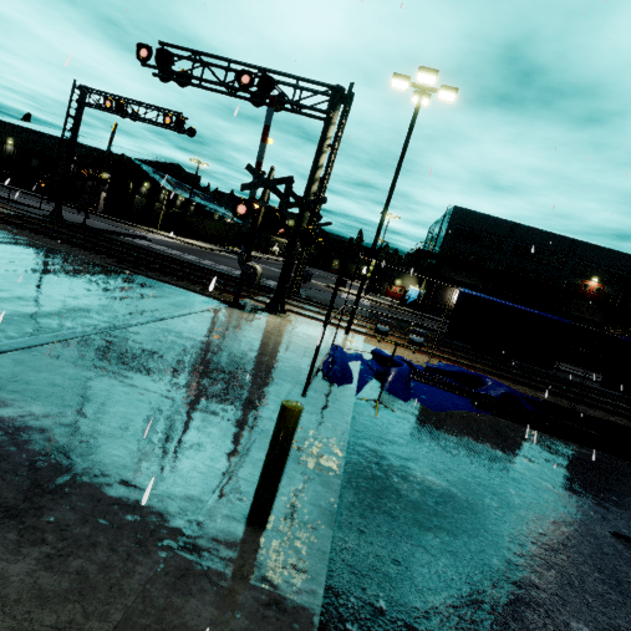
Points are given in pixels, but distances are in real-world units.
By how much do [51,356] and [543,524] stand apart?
7632mm

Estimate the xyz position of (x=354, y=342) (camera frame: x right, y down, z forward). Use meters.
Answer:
(1.44, 1.00, 14.69)

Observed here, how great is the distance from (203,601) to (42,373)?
405cm

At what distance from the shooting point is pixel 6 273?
35.9 feet

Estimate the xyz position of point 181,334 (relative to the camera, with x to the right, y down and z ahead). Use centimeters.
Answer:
(-308, 42, 921)

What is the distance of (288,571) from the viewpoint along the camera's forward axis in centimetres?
338

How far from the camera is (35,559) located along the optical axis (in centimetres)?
284

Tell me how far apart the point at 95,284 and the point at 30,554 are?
11.4m

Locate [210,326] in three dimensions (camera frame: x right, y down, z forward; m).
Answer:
(-2.79, 0.29, 10.72)

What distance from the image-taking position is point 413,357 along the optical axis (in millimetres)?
15985

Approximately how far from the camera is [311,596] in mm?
3207

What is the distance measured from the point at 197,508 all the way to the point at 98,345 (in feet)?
14.5

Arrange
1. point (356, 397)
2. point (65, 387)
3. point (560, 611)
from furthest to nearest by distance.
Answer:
point (356, 397) > point (65, 387) > point (560, 611)

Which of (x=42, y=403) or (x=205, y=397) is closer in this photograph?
(x=42, y=403)

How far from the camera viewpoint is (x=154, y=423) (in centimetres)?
505

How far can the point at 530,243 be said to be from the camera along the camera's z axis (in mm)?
52819

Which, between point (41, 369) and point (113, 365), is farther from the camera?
point (113, 365)

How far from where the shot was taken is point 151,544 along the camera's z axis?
10.7 feet

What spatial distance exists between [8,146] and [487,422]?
6731cm

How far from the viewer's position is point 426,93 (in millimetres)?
15115

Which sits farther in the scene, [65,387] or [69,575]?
[65,387]

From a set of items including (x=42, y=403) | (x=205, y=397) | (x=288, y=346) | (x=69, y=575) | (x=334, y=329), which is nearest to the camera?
(x=69, y=575)

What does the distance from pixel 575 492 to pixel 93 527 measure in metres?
7.85
